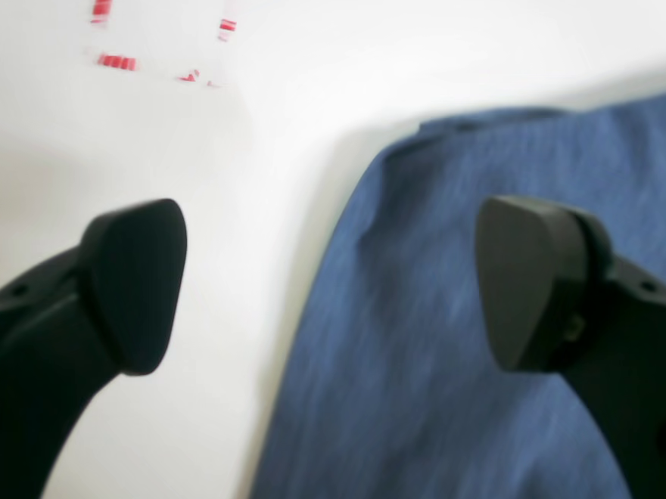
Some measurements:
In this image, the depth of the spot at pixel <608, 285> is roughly 6.9 centimetres.
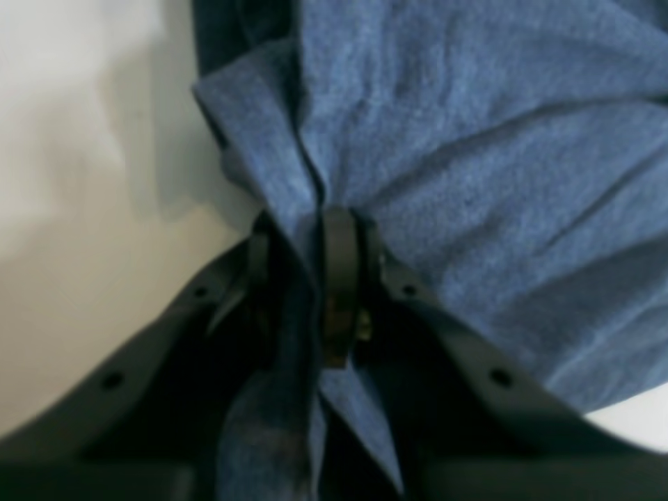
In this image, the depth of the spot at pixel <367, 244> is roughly 9.5 centimetres.
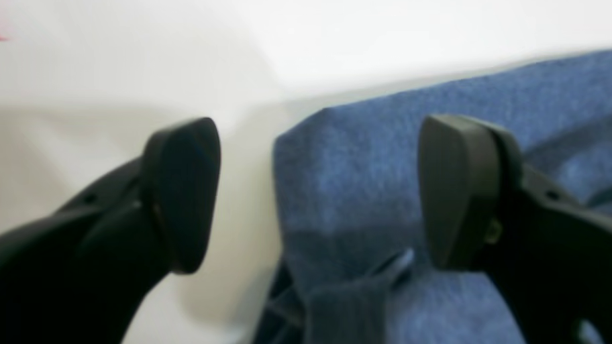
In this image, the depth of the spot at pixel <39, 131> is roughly 16.3 centimetres.
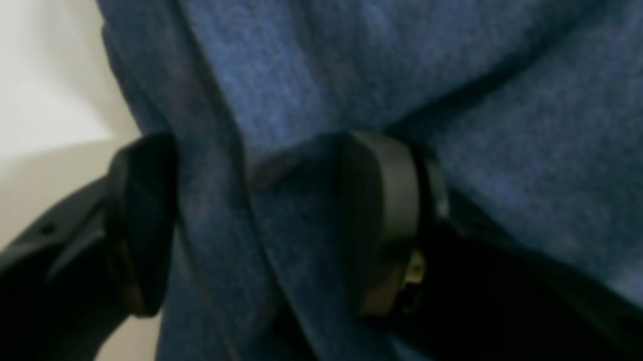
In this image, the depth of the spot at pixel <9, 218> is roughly 13.6 centimetres.
